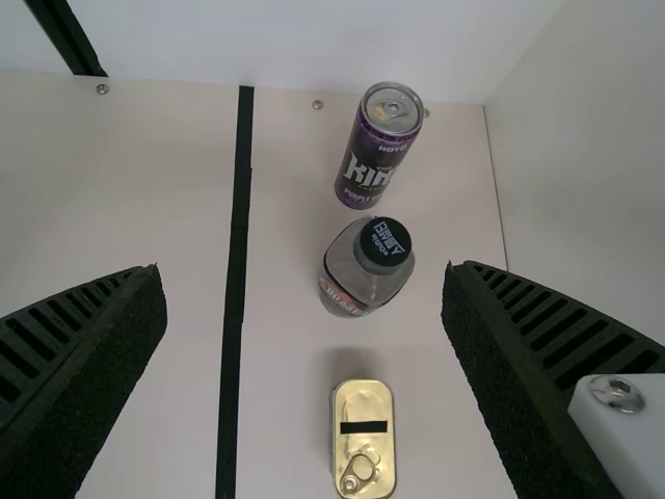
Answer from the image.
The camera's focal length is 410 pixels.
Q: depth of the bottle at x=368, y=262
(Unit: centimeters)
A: 29 centimeters or so.
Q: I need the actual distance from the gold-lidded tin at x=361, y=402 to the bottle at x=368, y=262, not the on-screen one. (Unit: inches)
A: About 6 inches apart.
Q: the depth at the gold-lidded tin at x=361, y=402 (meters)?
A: Around 0.37 meters.
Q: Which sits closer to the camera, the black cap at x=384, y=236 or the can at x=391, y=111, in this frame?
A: The black cap is closer to the camera.
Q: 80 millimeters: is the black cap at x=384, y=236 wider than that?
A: Nope
